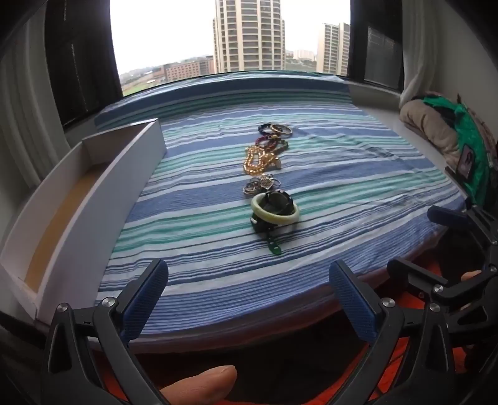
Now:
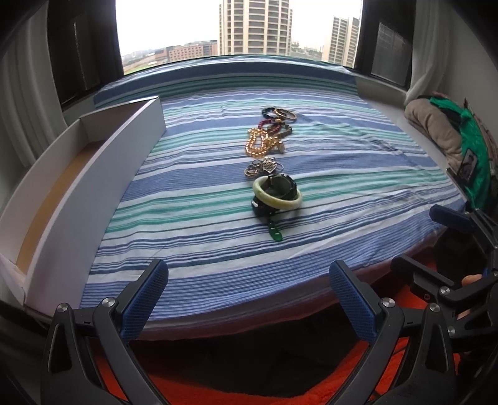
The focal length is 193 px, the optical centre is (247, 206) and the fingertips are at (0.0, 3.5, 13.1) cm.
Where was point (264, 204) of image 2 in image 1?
[262, 220]
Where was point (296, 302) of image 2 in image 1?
[297, 312]
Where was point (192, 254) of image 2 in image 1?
[196, 271]
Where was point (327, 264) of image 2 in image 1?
[326, 274]
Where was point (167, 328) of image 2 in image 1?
[175, 340]
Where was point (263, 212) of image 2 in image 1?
[262, 228]
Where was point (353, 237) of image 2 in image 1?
[351, 247]
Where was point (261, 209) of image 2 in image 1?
[260, 225]
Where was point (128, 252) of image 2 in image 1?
[135, 270]
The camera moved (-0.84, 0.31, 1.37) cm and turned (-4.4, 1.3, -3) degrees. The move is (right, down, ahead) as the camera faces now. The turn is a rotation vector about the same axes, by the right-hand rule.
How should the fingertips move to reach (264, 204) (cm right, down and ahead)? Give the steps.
Same point in image 1: (262, 220)
Lens distortion: small
Corrected for the turn = (262, 220) rotated by (4.4, -1.3, 3) degrees = (257, 206)
Shift in x = 257 − 264 = -7 px, too small to triangulate
Depth ≈ 26.8 cm
Right of the camera = (x − centre x) × depth / focal length = (264 − 247) × 26.8 / 193 = 2.4 cm
Down from the camera = (y − centre y) × depth / focal length = (204 − 206) × 26.8 / 193 = -0.3 cm
Offset = (right, down, depth) − fingertips = (2.4, -0.3, 26.8) − (0.0, 3.5, 13.1) = (2.4, -3.8, 13.7) cm
Between the fingers? no
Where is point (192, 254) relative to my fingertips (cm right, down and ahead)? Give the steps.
Same point in image 1: (196, 271)
Lens distortion: small
Corrected for the turn = (196, 271) rotated by (4.4, -1.3, 3) degrees = (190, 252)
Shift in x = 190 − 192 = -2 px, too small to triangulate
Depth ≈ 23.8 cm
Right of the camera ≈ -7.1 cm
Down from the camera ≈ 6.3 cm
Offset = (right, down, depth) − fingertips = (-7.1, 6.3, 23.8) − (0.0, 3.5, 13.1) = (-7.1, 2.8, 10.7) cm
Between the fingers? no
